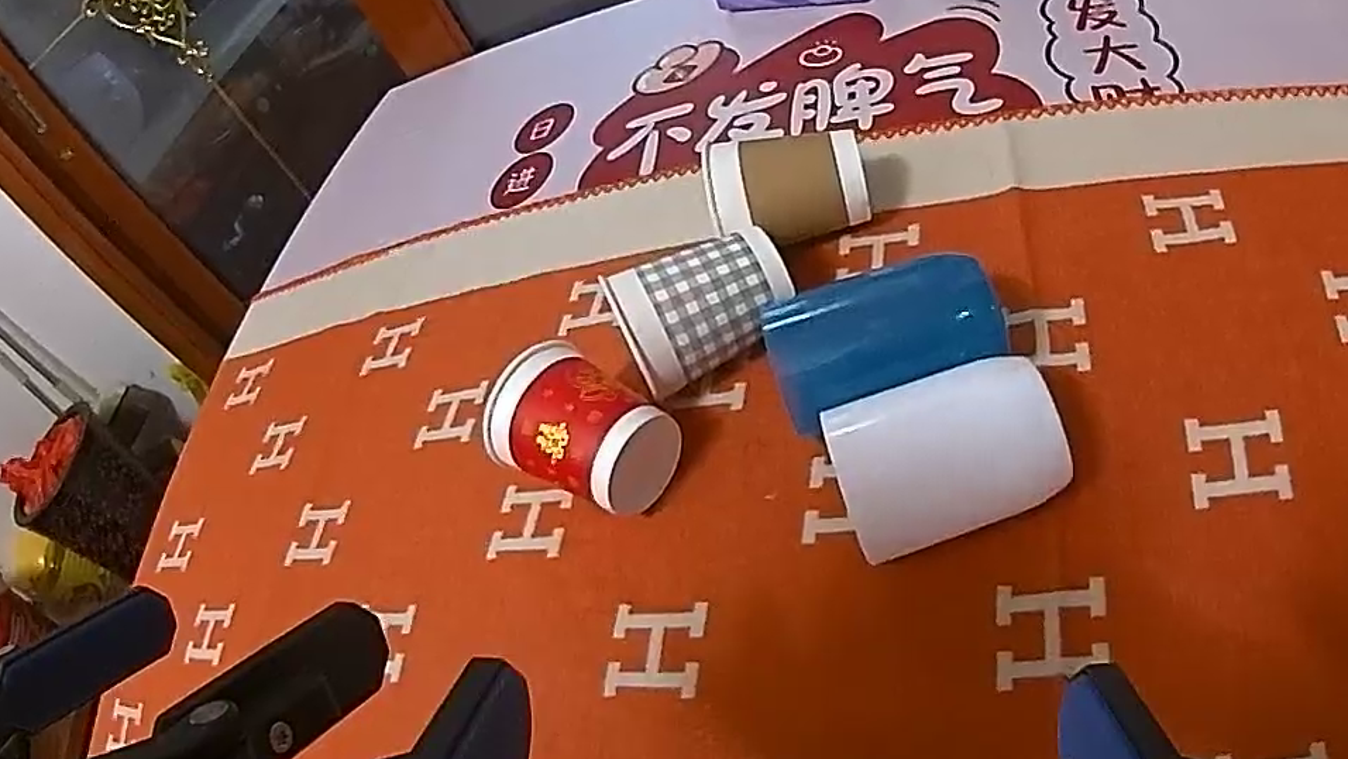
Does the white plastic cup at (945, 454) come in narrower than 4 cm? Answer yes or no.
no
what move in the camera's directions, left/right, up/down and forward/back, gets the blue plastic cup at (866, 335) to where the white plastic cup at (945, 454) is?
2.8 cm right / 5.2 cm down / 3.4 cm back
